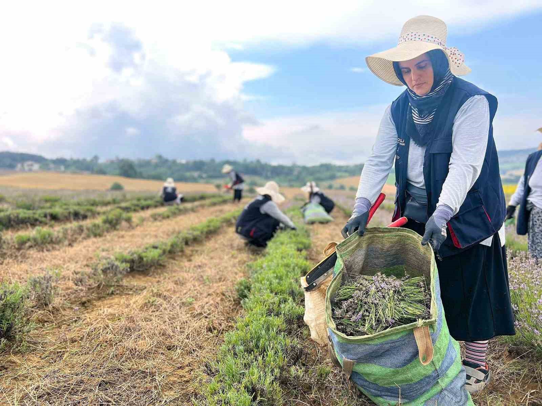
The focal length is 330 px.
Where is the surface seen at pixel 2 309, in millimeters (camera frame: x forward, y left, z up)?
(2811, 2293, -906)

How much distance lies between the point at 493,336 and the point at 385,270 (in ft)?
2.38

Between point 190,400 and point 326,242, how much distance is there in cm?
539

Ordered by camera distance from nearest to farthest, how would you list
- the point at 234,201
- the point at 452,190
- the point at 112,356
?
the point at 452,190 → the point at 112,356 → the point at 234,201

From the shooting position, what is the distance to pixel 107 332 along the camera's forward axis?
120 inches

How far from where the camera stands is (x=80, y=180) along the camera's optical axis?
36.5 metres

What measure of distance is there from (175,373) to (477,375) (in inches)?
84.1

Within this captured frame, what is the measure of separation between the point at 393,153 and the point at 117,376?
2.61m

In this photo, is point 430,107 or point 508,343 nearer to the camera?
point 430,107

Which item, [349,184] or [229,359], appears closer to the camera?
[229,359]

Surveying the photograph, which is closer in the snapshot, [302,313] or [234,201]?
[302,313]

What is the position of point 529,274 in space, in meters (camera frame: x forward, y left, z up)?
(3.13, -2.46, -0.68)

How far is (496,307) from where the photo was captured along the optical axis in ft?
6.83

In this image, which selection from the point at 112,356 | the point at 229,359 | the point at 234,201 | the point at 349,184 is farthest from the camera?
the point at 349,184

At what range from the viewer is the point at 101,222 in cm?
809

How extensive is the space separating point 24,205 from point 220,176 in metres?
68.5

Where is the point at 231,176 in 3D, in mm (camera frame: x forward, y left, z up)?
(16500, 1994, 1349)

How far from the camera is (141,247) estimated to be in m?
6.39

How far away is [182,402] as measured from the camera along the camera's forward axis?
221cm

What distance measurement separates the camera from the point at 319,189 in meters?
12.5

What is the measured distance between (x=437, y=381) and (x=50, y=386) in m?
2.52

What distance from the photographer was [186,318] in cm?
340

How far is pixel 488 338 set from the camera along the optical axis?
6.65 ft
